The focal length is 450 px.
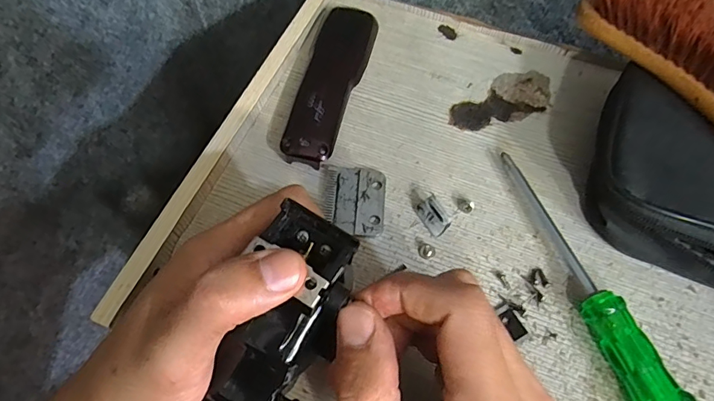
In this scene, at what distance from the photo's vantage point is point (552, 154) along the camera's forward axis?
0.296 meters

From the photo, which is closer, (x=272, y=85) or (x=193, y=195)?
(x=193, y=195)

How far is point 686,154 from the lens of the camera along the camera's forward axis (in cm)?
23.8

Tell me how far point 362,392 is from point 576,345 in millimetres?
145

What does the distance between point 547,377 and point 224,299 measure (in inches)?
6.94

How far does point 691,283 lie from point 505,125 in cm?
14.1

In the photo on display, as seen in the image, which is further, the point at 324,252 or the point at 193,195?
the point at 193,195

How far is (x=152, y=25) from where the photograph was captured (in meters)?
0.529

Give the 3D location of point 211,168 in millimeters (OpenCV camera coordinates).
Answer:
(-92, -20, 288)

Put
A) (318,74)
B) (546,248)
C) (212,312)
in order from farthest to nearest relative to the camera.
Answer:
(318,74) > (546,248) > (212,312)

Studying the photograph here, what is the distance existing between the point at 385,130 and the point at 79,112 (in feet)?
1.149

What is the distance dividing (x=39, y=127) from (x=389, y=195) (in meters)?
0.360

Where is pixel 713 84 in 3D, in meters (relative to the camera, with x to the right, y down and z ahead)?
(0.186, -0.061, 0.236)

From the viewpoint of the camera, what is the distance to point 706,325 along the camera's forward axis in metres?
0.244

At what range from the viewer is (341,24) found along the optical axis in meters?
0.338

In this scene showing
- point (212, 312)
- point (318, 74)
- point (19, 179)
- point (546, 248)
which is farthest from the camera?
point (19, 179)

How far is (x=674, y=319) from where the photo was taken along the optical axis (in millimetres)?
246

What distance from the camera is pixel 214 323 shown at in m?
0.156

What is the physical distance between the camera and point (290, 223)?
0.633ft

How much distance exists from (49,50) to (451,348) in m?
0.454

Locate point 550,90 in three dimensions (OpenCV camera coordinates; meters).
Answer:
(0.136, -0.077, 0.319)

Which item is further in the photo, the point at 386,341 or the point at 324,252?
the point at 324,252

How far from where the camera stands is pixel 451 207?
28.2 cm
